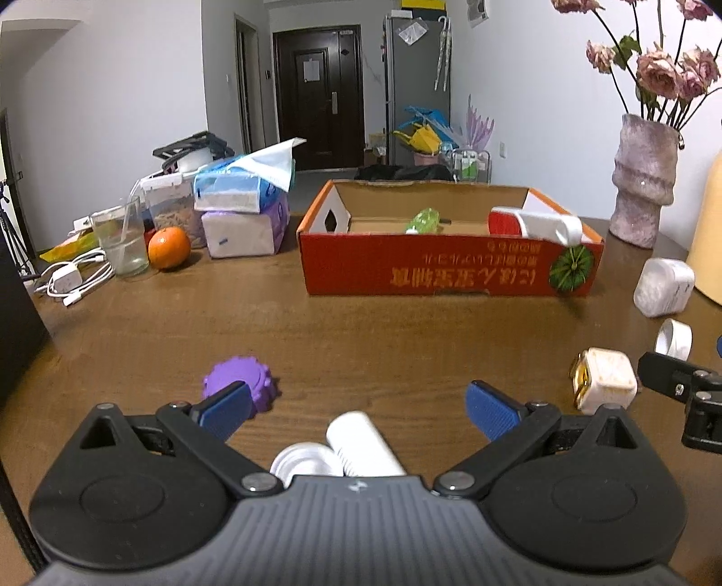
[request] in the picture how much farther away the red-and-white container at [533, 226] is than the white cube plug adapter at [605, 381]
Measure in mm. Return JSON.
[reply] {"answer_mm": 125}
